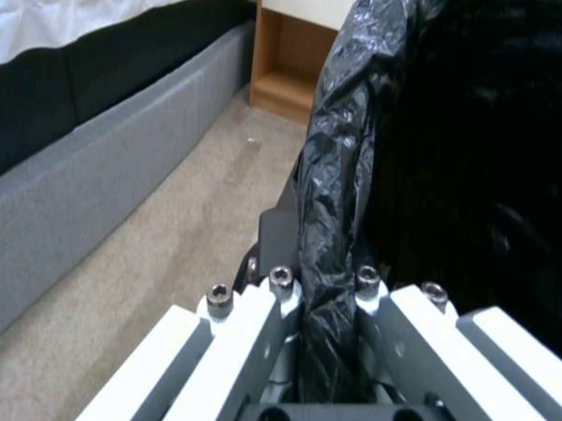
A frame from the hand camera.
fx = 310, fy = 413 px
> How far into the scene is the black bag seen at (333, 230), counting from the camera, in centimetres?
approx. 10.0 cm
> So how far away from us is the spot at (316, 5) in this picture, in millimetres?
approx. 973 mm
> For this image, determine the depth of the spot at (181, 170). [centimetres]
approx. 83.4 cm
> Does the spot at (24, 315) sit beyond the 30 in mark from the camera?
no
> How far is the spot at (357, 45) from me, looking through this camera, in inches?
approx. 4.7 in
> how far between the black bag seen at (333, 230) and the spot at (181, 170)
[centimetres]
approx. 79.3 cm
